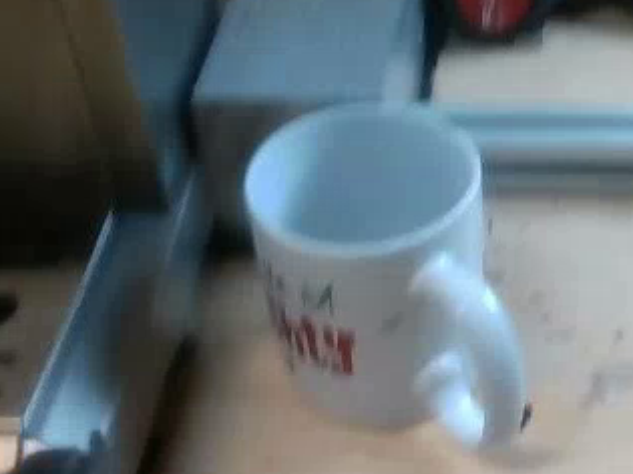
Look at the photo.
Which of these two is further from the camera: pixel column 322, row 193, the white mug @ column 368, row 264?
pixel column 322, row 193
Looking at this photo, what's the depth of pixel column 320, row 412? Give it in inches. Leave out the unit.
18
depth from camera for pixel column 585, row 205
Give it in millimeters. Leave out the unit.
525
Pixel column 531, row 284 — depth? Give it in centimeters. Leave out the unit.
49
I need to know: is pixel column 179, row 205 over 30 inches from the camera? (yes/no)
No
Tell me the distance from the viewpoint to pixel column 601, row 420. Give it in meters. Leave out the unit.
0.43
